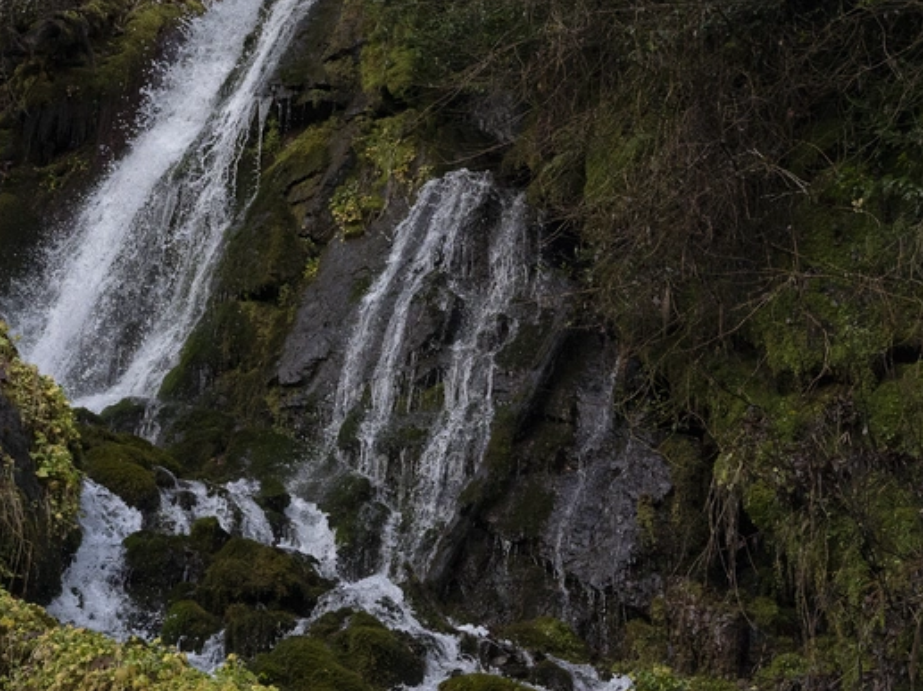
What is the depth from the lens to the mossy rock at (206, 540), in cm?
842.2
